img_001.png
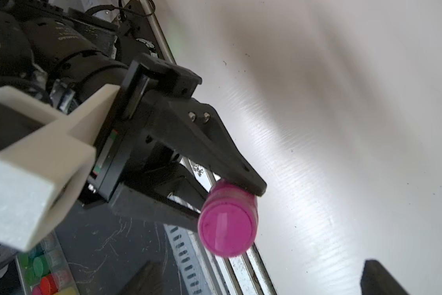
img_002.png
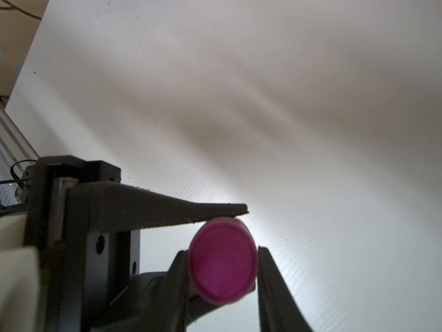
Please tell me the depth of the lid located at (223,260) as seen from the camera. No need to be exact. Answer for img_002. About 8 centimetres
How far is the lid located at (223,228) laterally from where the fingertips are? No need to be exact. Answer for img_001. Left: 2 centimetres
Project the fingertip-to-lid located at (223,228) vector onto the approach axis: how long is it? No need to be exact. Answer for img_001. About 5 centimetres
